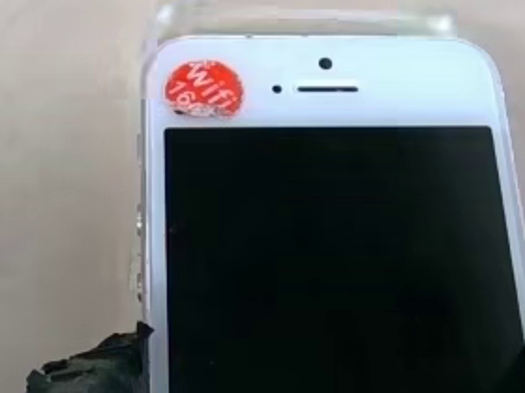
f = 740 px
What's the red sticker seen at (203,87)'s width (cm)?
1.2
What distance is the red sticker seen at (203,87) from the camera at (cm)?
11.3
